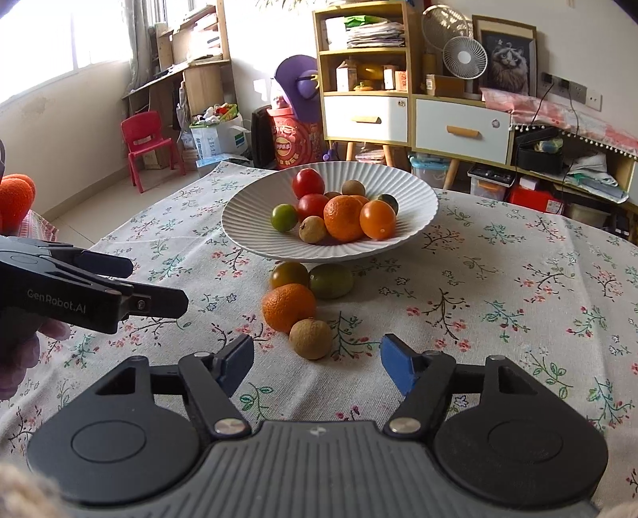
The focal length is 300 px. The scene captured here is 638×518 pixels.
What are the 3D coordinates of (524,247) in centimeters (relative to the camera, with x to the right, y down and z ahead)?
(21.5, -2.5, 25.3)

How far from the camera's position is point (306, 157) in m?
1.387

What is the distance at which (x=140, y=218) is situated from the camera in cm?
40.4

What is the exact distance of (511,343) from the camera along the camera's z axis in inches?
6.62

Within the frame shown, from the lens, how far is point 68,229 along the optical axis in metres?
1.331

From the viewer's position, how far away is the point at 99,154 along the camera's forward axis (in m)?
1.762

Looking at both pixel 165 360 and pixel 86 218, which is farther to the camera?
pixel 86 218

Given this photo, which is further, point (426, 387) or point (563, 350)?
point (563, 350)

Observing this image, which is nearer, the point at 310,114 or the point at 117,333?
the point at 117,333

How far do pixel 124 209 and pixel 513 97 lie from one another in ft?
6.308

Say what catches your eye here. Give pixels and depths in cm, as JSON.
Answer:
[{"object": "green fruit", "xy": [331, 281], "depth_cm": 21.9}, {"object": "dark yellow-green fruit", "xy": [289, 275], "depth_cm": 22.5}, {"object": "small brown fruit", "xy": [311, 339], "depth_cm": 17.6}, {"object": "white ribbed bowl", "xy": [247, 223], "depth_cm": 28.0}]

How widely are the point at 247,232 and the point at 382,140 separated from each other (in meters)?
1.012

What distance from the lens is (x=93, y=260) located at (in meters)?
0.193

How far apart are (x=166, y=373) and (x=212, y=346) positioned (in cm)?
12.7

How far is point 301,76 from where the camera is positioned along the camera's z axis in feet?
3.679

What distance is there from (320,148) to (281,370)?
1.406m

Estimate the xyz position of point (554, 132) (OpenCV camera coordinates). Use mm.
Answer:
(811, -472, 684)

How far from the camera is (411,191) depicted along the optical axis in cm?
29.2
